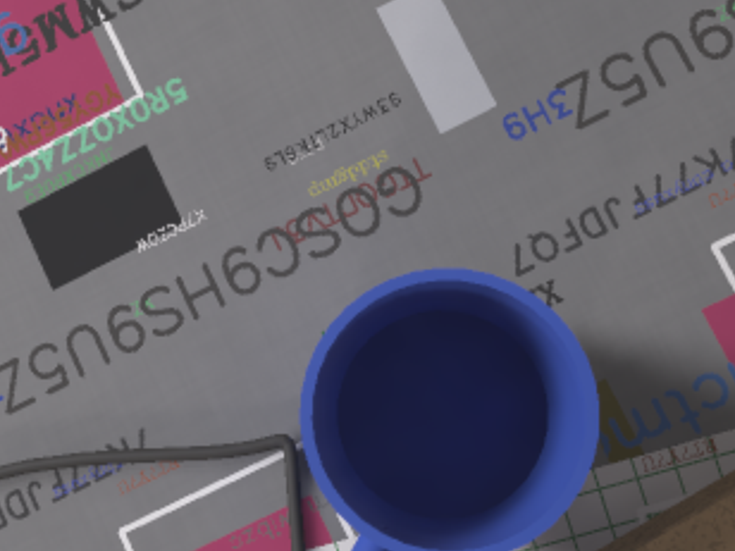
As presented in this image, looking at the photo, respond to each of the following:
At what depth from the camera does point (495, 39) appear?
0.340 metres

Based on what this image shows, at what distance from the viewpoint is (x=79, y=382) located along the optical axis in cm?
33.2

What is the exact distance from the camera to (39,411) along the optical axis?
0.332 metres

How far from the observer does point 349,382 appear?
12.72 inches
